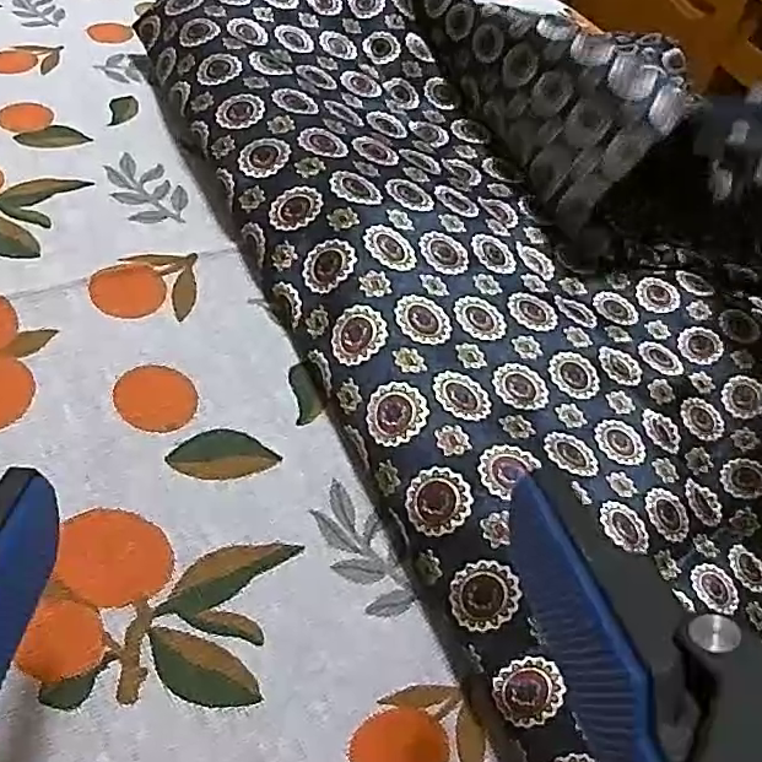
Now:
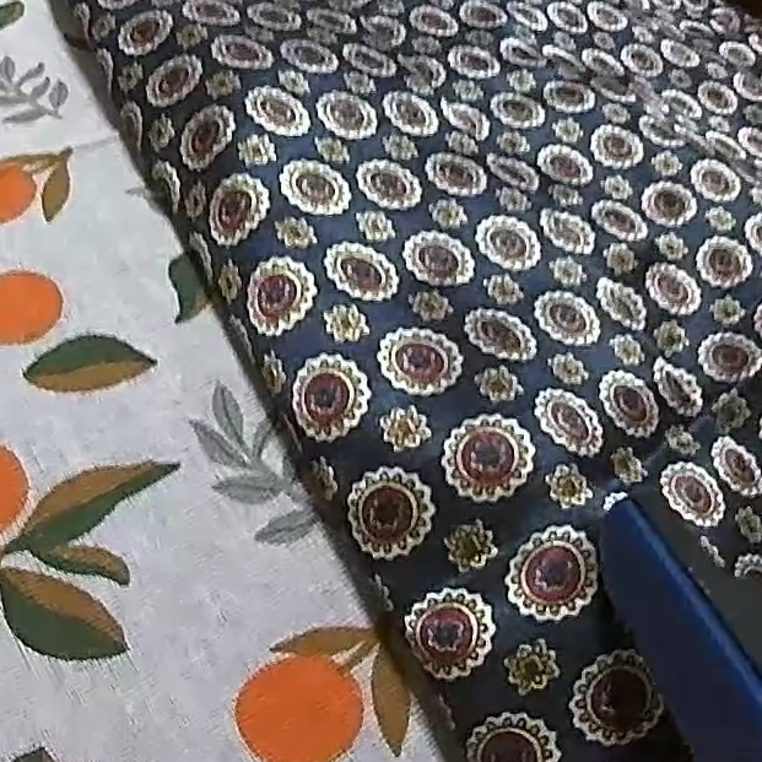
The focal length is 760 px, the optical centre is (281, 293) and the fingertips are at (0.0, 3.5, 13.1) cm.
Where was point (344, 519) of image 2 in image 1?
[444, 600]
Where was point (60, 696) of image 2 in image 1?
[204, 737]
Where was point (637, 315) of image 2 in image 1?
[673, 441]
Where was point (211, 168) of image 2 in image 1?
[333, 295]
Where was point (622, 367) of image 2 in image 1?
[662, 484]
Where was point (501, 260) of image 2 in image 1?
[568, 390]
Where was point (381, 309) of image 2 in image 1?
[478, 429]
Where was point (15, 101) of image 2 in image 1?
[139, 200]
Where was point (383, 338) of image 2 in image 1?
[482, 453]
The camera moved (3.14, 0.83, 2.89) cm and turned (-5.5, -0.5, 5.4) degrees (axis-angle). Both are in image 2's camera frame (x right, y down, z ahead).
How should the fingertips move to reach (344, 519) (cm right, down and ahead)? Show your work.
Match in image 1: (444, 600)
Lens distortion: too large to triangulate
Depth by eye ≈ 13.4 cm
Right of the camera = (x − centre x) × depth / focal length = (344 − 281) × 13.4 / 760 = 1.1 cm
Down from the camera = (y − centre y) × depth / focal length = (519 − 293) × 13.4 / 760 = 4.0 cm
From the fingertips = (right, down, depth) − fingertips = (1.1, 4.0, 13.4) − (0.0, 3.5, 13.1) = (1.1, 0.5, 0.3) cm
Between the fingers? yes
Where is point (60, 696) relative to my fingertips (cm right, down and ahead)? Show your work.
Match in image 1: (204, 737)
Lens distortion: too large to triangulate
Depth by eye ≈ 11.3 cm
Right of the camera ≈ -3.8 cm
Down from the camera ≈ 6.9 cm
From the fingertips = (right, down, depth) − fingertips = (-3.8, 6.9, 11.3) − (0.0, 3.5, 13.1) = (-3.8, 3.4, -1.8) cm
Between the fingers? no
